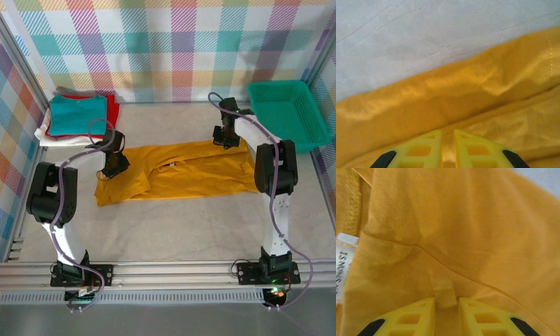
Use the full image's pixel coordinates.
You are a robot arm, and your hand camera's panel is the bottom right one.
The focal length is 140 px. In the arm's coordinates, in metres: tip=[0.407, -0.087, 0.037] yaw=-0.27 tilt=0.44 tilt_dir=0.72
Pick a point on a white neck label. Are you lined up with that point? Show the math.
White neck label: at (343, 266)
Where the gripper would land: (445, 301)
Offset right in the image ≈ -0.067 m
Offset up in the image ≈ 0.027 m
Image right, in the arm's axes = (cos(yaw), sin(yaw)) = (cos(-0.27), sin(-0.27)) = (0.964, -0.267)
Image up, in the arm's axes = (-sin(yaw), cos(yaw)) = (0.267, 0.964)
Move = offset right × image right + offset up × image up = -0.067 × (0.964, -0.267) + 0.027 × (0.267, 0.964) = (-0.057, 0.044) m
New position = tip + move = (0.407, -0.087) + (-0.057, 0.044) = (0.350, -0.043) m
Distance to move = √((-0.057)² + 0.044²) = 0.072 m
Lined up (within 0.02 m)? 0.072 ≥ 0.02, so no
